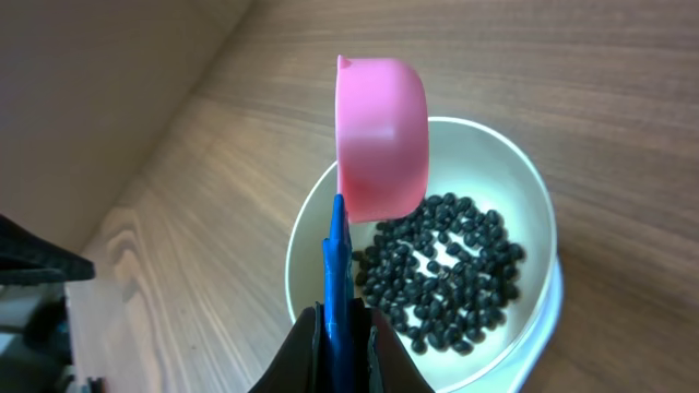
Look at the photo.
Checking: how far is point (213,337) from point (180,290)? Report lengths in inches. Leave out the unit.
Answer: 4.6
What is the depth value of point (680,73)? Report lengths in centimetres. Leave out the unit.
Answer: 24.6
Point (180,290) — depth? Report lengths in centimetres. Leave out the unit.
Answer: 49.8
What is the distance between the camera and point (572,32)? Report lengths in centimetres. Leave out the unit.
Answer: 30.7
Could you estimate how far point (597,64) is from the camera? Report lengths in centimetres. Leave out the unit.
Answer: 28.2
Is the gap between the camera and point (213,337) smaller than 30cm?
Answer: no
